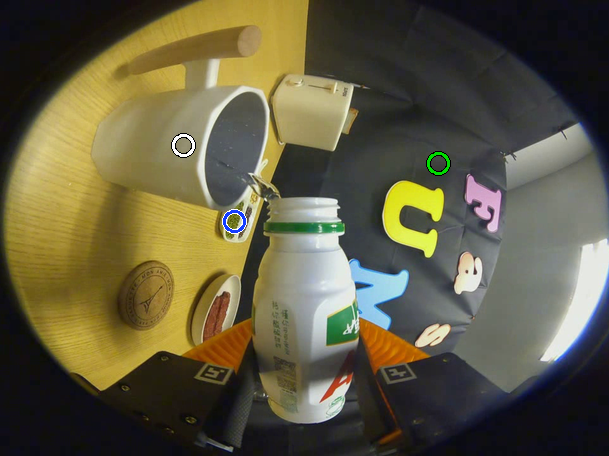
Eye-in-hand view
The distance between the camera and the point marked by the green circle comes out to 679 mm.
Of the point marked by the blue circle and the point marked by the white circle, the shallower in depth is the point marked by the white circle.
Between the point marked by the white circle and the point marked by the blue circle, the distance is 283 mm.
